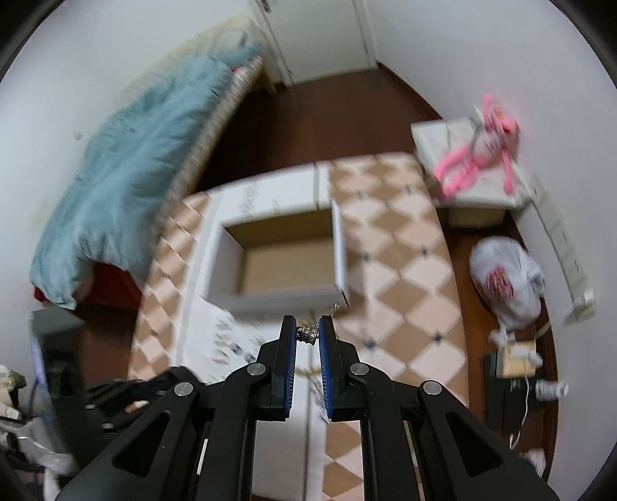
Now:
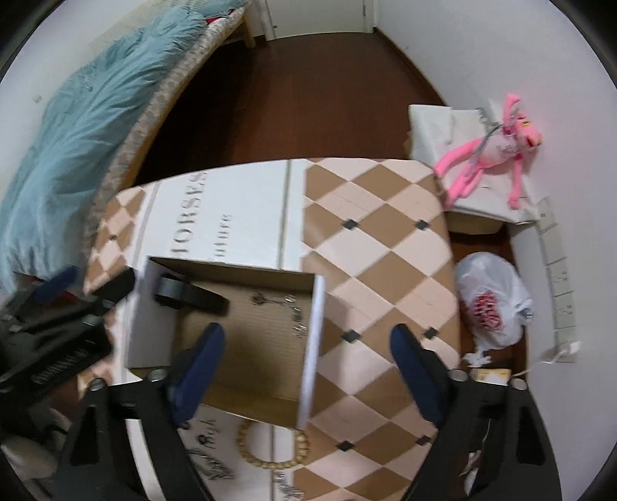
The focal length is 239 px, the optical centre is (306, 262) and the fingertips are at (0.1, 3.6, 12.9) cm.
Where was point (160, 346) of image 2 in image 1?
[228, 284]
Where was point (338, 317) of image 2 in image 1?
[355, 246]
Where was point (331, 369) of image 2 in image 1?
[357, 285]
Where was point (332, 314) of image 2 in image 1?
[351, 245]
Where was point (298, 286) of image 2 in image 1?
[325, 229]
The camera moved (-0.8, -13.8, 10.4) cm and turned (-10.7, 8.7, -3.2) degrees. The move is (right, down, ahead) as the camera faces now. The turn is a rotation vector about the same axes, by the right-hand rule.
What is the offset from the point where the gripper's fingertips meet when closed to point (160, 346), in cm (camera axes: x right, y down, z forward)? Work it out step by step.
Match in image 1: (228, 284)
Lens distortion: too large to triangulate
Estimated depth ≈ 21.8 cm
Right of the camera ≈ -16.4 cm
Down from the camera ≈ 9.4 cm
Offset = (right, down, depth) - fingertips = (-16.4, 9.4, 21.8) - (0.1, 3.6, 12.9) = (-16.5, 5.8, 8.9) cm
Between the fingers? no
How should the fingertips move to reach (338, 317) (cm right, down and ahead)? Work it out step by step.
Match in image 1: (355, 246)
Lens distortion: small
Corrected for the turn = (355, 246) rotated by (10.7, -8.7, 3.2) degrees = (321, 203)
Parallax in y = 203 - 317 = -114 px
Pixels from centre = 203 - 262 = -59 px
Depth = (focal length * move down - pixels from centre * move ahead) / parallax = (239 * (-13.8) - (-59) * 10.4) / (-114) = (-3298.2 - (-613.6)) / (-114) = -2684.6 / (-114) = 23.5 cm
Right of the camera ≈ 3.2 cm
Down from the camera ≈ 5.6 cm
Offset = (right, down, depth) - fingertips = (3.2, 5.6, 23.5) - (0.1, 3.6, 12.9) = (3.1, 2.0, 10.6) cm
Between the fingers? no
